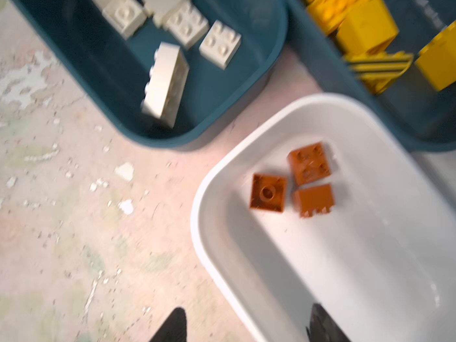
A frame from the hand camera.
What direction should the gripper shift laterally to get closer to the brown lego seen at (x=268, y=185)? -> Right.
Tell me if the fingertips are on the left or right side of the brown square plastic brick seen at (x=314, y=199) as seen in the image. -> Left.
